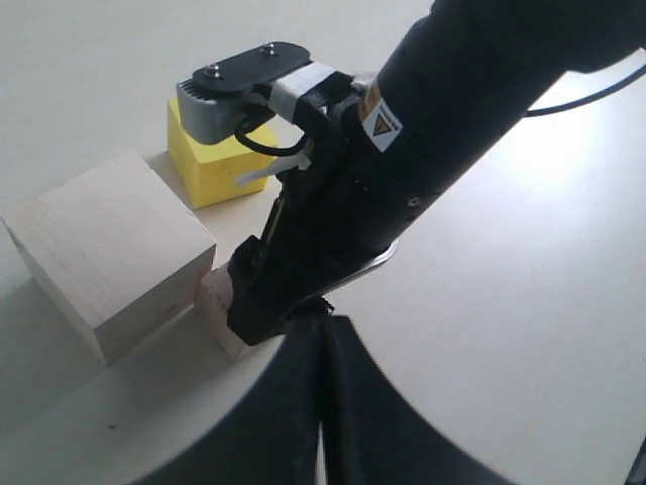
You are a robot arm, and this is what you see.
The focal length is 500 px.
camera to point (301,294) distance pls
Report lengths in cm.
Answer: around 24.8 cm
Say how far point (51,210) is from point (59,261). Report lengths in cm.
Answer: around 3.0 cm
What depth does the camera see point (59,261) at, in cm?
Answer: around 25.7 cm
For point (281,136) and point (51,210), which is farther from the camera?
Answer: point (281,136)
